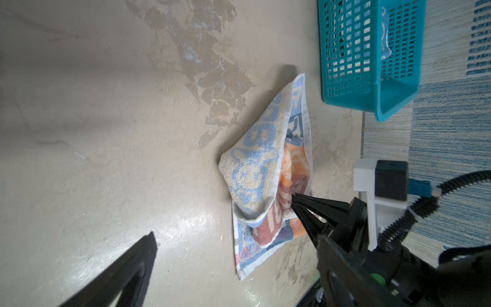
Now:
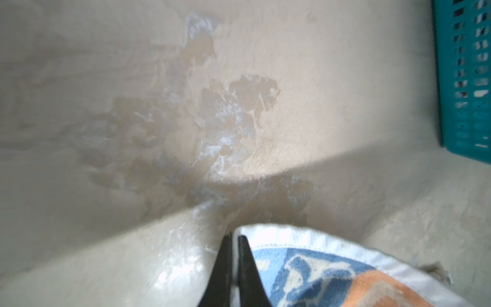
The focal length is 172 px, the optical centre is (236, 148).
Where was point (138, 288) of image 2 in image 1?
[141, 89]
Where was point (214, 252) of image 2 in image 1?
[190, 91]
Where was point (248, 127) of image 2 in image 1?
[218, 25]
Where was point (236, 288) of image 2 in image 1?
on the gripper
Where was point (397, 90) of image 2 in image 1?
[299, 52]
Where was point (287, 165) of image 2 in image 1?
[236, 61]
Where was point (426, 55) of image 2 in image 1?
[314, 41]
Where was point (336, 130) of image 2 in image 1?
[265, 56]
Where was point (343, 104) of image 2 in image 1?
[270, 43]
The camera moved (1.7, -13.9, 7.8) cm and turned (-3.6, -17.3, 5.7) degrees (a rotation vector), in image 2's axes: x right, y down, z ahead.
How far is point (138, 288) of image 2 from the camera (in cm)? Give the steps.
Match in image 1: (141, 89)
Lens distortion: small, but non-square pixels can throw off triangulation
Estimated depth ~ 10.7 cm
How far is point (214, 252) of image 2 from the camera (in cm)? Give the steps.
Match in image 1: (190, 91)
Lens distortion: small, but non-square pixels can throw off triangulation
Estimated depth ~ 12.2 cm
